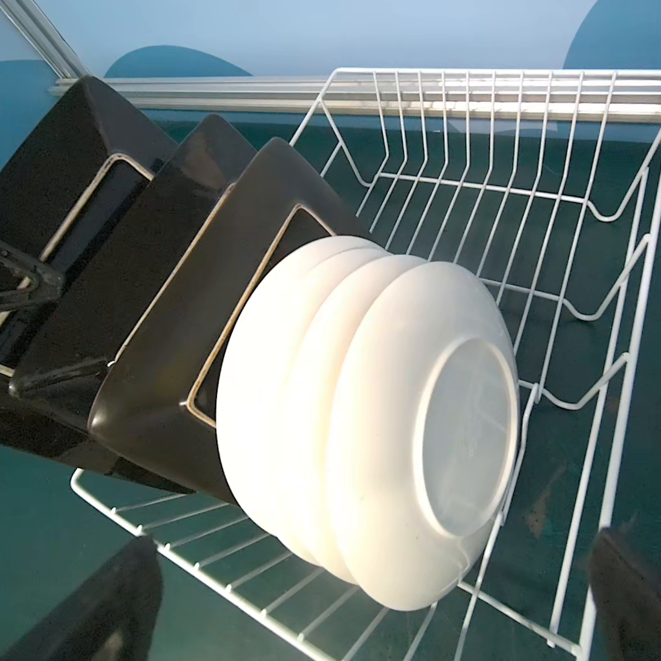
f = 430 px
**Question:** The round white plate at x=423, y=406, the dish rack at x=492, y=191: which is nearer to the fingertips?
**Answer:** The round white plate.

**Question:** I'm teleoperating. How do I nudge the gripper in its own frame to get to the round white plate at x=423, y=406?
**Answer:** 34 mm to the right; 63 mm down; 122 mm forward.

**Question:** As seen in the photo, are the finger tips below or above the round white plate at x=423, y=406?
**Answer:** Below.

